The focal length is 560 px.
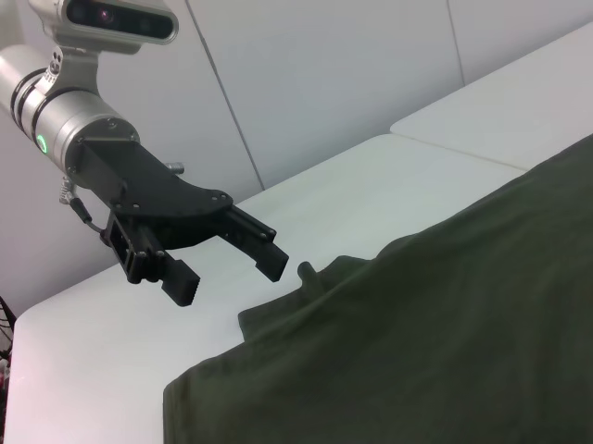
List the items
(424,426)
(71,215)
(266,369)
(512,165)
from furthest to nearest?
(71,215) → (512,165) → (266,369) → (424,426)

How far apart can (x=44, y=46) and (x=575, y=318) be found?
63.8cm

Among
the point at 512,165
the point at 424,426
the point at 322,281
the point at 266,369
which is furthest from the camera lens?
the point at 512,165

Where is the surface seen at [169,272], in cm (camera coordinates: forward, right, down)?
(31.2, -7.4, 2.7)

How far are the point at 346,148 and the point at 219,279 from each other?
373 millimetres

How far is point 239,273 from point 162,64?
327 millimetres

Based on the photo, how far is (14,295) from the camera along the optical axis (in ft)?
2.528

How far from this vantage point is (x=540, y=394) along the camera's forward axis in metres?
0.358

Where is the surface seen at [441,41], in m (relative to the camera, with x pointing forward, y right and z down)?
(0.910, 0.225, -0.295)

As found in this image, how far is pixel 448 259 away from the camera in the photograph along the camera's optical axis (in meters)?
0.514

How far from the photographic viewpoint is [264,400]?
1.426 feet

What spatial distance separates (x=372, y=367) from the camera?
1.410 ft

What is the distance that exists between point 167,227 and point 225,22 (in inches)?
20.26

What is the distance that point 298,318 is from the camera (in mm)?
498

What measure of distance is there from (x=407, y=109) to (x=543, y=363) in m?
0.624

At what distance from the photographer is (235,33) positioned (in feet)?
2.587

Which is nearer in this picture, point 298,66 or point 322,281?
point 322,281

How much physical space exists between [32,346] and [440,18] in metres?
0.745

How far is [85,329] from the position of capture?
640mm

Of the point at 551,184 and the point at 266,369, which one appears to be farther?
the point at 551,184

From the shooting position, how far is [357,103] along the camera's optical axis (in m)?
0.895

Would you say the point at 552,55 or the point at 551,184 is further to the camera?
the point at 552,55

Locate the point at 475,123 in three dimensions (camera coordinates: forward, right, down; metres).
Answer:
(0.779, 0.240, -0.139)
